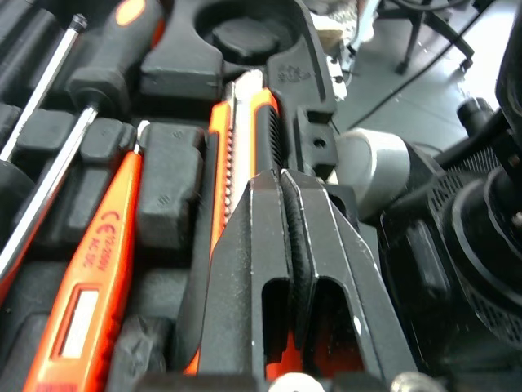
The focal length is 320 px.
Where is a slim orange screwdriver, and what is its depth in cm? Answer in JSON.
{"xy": [75, 350], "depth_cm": 7.5}
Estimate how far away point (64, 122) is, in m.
0.115
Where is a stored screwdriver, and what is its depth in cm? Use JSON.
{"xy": [245, 120], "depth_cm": 12.2}
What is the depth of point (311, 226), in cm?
6.6
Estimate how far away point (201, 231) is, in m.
0.103
